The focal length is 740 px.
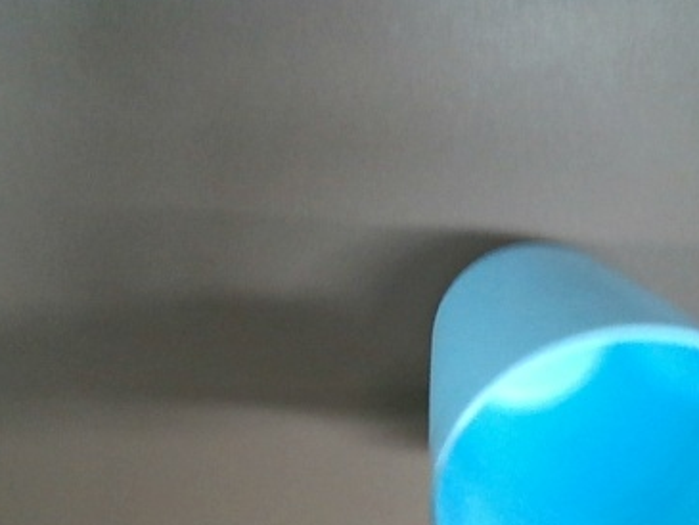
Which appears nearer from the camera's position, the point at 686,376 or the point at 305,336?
the point at 686,376

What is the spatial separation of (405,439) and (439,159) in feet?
0.303

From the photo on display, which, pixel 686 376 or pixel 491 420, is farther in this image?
pixel 491 420

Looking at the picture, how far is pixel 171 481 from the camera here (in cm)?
24.8

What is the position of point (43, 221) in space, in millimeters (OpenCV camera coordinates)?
(-91, -12, 217)

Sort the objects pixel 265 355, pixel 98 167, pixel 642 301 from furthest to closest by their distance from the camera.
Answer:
pixel 265 355
pixel 98 167
pixel 642 301

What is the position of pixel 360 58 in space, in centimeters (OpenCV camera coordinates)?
(0.3, -5.5, 20.3)

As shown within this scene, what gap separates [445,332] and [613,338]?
55mm

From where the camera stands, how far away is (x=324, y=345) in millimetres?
232

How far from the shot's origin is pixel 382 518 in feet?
0.825

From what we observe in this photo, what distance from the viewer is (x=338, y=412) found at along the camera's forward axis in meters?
0.239

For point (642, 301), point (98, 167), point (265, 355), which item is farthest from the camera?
point (265, 355)

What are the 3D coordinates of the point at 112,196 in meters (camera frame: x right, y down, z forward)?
(-0.070, -0.019, 0.215)

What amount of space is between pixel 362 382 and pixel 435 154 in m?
0.075

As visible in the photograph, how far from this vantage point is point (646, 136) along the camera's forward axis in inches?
8.28

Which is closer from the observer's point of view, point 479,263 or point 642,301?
point 642,301

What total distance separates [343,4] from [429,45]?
0.025 metres

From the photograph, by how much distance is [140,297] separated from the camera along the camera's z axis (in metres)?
0.226

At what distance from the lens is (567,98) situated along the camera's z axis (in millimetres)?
207

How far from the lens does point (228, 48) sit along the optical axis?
202 mm

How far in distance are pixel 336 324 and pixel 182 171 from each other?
0.065 metres

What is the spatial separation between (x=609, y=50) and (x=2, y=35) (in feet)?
0.537

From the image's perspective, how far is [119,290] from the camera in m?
0.225
